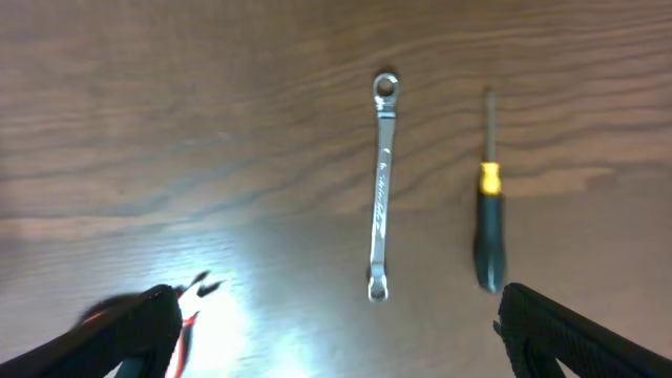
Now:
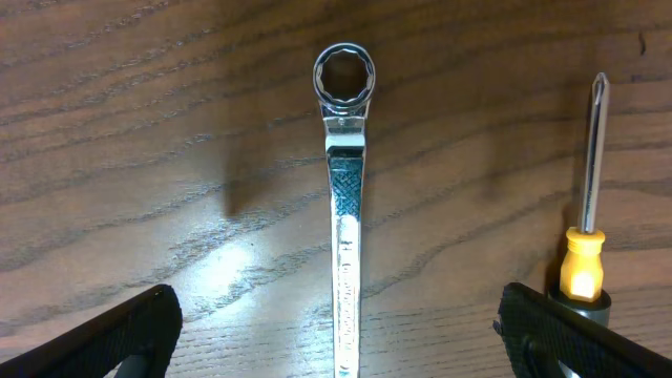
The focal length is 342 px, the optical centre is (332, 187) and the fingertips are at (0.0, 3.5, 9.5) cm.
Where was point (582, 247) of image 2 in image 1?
[488, 167]
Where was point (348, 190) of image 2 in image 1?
[387, 138]
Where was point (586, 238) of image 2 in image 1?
[489, 163]
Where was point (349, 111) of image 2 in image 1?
[387, 102]
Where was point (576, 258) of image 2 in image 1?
[486, 174]
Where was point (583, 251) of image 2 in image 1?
[488, 170]
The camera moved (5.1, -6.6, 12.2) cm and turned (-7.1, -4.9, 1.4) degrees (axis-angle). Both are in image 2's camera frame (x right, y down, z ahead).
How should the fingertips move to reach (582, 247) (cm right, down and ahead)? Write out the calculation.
Same point in image 1: (488, 167)
Lens distortion: small
Without the rotation = (488, 167) rotated by (7.1, 4.9, -1.4) degrees = (527, 118)
Shift in y = 118 - 247 = -129 px
Pixels from centre = 118 - 187 = -69 px
Depth = (focal length · move down - pixels from centre · move ahead) / shift = (342 · (-6.6) - (-69) · 12.2) / (-129) = (-2257.2 - (-841.8)) / (-129) = -1415.4 / (-129) = 11.0 cm
Right of the camera = (x - centre x) · depth / focal length = (582 - 332) · 11.0 / 342 = 8.0 cm
Down from the camera = (y - centre y) · depth / focal length = (247 - 187) · 11.0 / 342 = 1.9 cm
From the fingertips = (right, down, depth) - fingertips = (8.0, 1.9, 11.0) - (0.0, 3.5, 9.5) = (8.0, -1.6, 1.5) cm
Would the fingertips close on that exact spot? no
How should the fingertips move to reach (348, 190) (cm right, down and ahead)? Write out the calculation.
Same point in image 1: (387, 138)
Lens distortion: small
Without the rotation = (387, 138) rotated by (7.1, 4.9, -1.4) degrees = (418, 91)
Shift in y = 91 - 190 = -99 px
Pixels from centre = 91 - 187 = -96 px
Depth = (focal length · move down - pixels from centre · move ahead) / shift = (342 · (-6.6) - (-96) · 12.2) / (-99) = (-2257.2 - (-1171.2)) / (-99) = -1086 / (-99) = 11.0 cm
Right of the camera = (x - centre x) · depth / focal length = (348 - 332) · 11.0 / 342 = 0.5 cm
Down from the camera = (y - centre y) · depth / focal length = (190 - 187) · 11.0 / 342 = 0.1 cm
From the fingertips = (right, down, depth) - fingertips = (0.5, 0.1, 11.0) - (0.0, 3.5, 9.5) = (0.5, -3.4, 1.5) cm
Would the fingertips close on that exact spot? no
